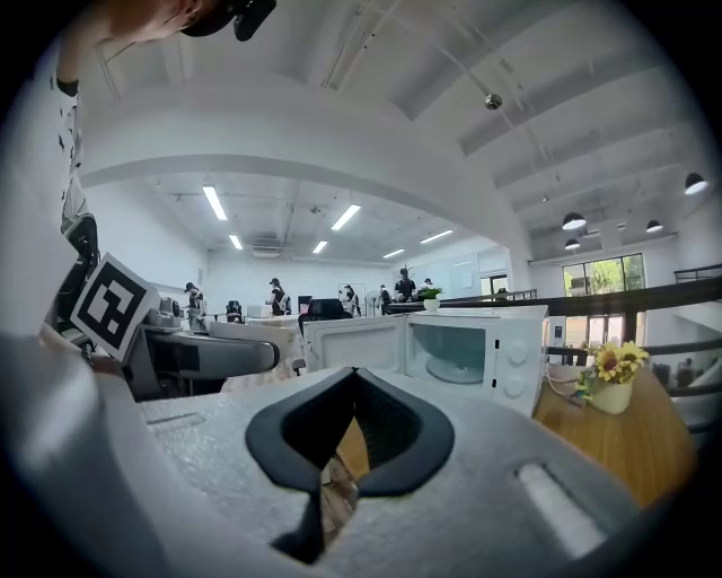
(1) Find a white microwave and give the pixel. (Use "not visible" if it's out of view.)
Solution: (473, 351)
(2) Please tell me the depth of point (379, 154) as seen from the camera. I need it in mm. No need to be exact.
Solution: 1532
